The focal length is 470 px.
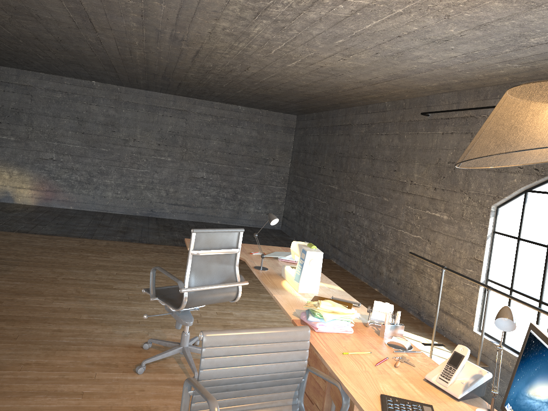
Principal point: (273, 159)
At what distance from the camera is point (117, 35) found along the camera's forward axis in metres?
4.65

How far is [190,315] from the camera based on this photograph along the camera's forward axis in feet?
11.2

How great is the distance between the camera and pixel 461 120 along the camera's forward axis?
4.94 metres

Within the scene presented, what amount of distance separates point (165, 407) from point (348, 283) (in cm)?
391

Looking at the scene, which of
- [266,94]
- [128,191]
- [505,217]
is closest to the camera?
[266,94]

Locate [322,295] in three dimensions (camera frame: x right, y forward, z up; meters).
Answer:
(0.30, 2.94, -0.85)

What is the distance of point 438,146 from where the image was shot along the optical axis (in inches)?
208

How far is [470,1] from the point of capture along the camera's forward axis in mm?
2516

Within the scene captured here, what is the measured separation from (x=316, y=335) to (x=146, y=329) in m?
2.10

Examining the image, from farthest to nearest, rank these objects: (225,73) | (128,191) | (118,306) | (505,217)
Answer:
1. (505,217)
2. (128,191)
3. (225,73)
4. (118,306)

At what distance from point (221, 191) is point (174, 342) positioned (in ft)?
22.5

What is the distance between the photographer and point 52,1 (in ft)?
12.3

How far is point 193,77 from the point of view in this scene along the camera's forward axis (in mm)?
6904

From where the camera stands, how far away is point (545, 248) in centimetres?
1951

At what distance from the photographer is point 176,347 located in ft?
10.9

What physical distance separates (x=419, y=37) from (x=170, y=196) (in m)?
7.58

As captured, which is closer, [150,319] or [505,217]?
[150,319]

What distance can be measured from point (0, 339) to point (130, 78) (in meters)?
5.50

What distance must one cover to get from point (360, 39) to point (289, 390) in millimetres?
2513

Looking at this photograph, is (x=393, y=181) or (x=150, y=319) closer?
(x=150, y=319)

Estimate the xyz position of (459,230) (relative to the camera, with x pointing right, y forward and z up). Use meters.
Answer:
(1.86, 4.74, -0.72)

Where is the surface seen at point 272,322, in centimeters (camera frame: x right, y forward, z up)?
(-1, 445, -153)

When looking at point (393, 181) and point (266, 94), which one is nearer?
point (393, 181)
